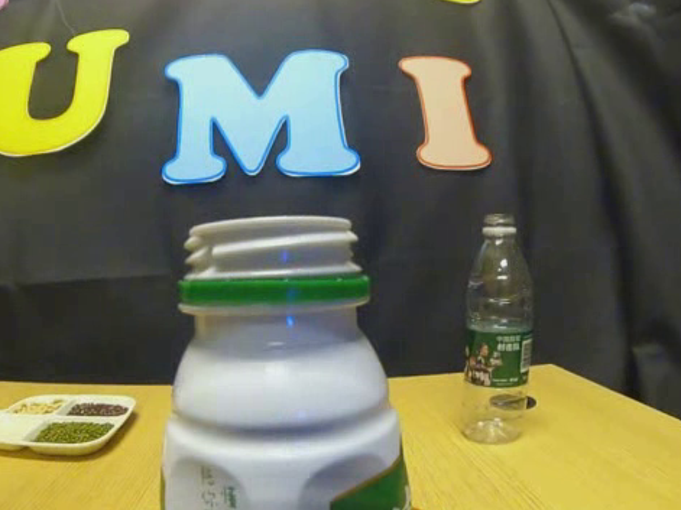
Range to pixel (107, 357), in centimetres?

67.1 cm

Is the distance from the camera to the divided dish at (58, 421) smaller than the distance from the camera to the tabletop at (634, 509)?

No

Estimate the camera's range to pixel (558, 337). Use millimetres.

809 mm

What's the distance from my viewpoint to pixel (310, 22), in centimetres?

79.3 cm

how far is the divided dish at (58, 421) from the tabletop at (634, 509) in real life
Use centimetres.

51.3 cm

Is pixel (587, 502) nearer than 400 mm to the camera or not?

Yes

